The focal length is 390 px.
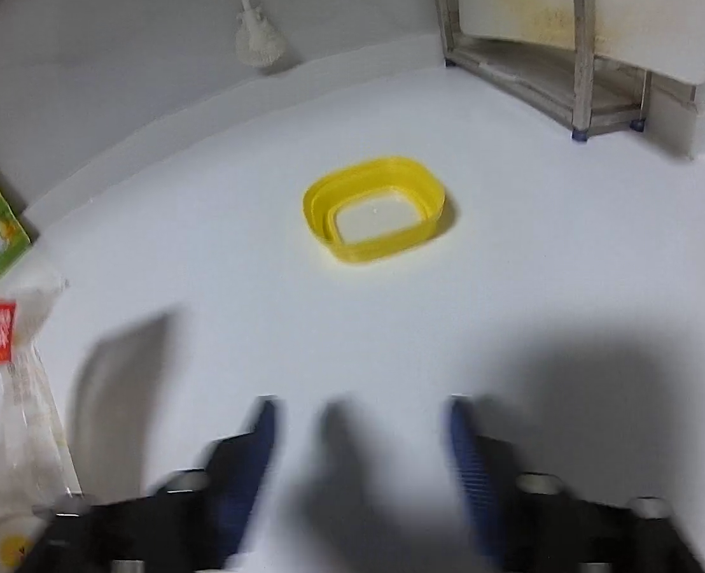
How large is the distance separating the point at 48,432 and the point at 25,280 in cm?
29.4

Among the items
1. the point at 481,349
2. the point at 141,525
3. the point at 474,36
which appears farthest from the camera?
the point at 474,36

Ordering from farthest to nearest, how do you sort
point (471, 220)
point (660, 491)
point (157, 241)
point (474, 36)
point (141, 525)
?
point (474, 36), point (157, 241), point (471, 220), point (660, 491), point (141, 525)

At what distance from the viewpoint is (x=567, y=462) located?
0.362ft

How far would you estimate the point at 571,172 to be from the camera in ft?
0.704

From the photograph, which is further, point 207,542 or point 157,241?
point 157,241

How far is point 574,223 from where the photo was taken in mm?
185

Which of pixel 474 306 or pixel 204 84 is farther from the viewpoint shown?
pixel 204 84

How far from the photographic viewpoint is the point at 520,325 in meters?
0.152

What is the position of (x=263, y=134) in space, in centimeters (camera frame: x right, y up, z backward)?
(-8.4, 14.5, -34.6)

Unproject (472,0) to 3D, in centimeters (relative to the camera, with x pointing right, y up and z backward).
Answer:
(11.2, 27.9, -29.1)

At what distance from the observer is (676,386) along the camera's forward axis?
0.114 metres

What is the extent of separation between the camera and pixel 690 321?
0.129 m

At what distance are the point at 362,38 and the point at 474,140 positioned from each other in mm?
204

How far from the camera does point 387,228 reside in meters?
0.210

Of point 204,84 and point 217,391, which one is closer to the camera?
point 217,391

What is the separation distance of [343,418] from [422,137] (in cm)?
21.6

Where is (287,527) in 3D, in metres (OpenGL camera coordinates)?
(-0.023, -0.084, -0.118)

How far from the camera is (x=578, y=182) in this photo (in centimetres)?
20.6

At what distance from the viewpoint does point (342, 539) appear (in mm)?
112

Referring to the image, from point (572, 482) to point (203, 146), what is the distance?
0.412m

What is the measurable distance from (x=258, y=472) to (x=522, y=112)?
0.314 m

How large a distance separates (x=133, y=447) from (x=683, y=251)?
29.7 centimetres
